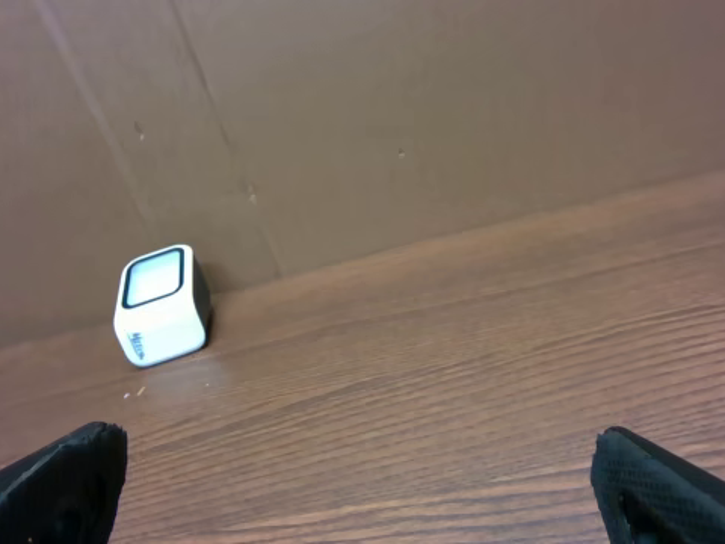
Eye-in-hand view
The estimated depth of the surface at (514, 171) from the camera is 58.4 cm.
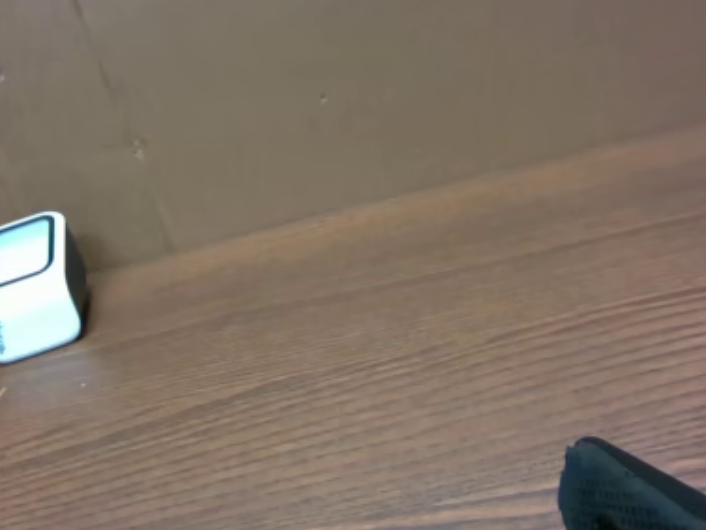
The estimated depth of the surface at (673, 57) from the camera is 58.5 cm.
